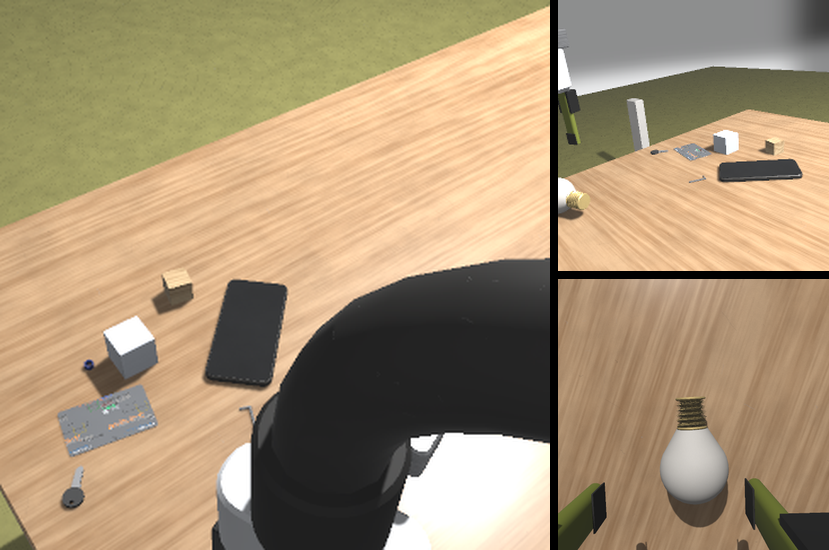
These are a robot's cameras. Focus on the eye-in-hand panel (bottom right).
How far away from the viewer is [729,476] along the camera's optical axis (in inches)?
9.96

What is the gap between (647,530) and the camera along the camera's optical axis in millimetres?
255

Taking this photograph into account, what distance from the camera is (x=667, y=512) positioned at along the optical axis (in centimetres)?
25.4

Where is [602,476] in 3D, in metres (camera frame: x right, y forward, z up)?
(-0.087, 0.252, -0.060)

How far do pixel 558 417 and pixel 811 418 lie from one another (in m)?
0.237

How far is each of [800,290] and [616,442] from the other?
0.218m

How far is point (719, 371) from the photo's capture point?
0.248m

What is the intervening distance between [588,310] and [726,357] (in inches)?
5.31

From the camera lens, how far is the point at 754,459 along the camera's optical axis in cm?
25.2

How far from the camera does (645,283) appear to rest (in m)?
0.244

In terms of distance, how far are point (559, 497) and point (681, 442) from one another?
0.463ft

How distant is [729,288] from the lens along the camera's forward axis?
0.245m

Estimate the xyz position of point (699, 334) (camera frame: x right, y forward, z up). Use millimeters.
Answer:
(5, 246, 73)

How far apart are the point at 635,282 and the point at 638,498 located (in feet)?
0.663

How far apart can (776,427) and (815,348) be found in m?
0.080

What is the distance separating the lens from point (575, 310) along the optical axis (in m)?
0.245

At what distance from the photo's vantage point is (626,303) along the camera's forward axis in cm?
24.5

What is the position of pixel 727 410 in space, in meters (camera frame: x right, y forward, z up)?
(0.032, 0.250, 0.003)
